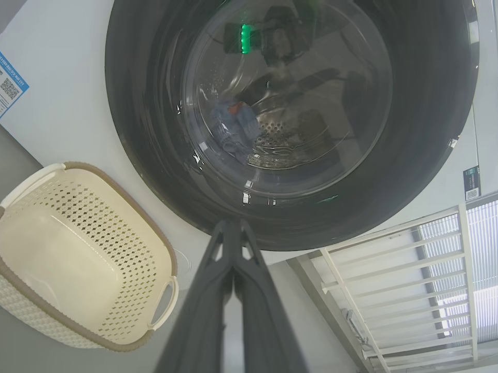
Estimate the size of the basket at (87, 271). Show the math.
True size: about 28.3 cm
Opposite edges: (6, 198), (154, 330)
Size in the image = sqrt((154 - 6)^2 + (330 - 198)^2) = 198 px
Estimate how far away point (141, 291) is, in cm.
48.4
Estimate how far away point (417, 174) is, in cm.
34.7
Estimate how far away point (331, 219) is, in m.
0.40
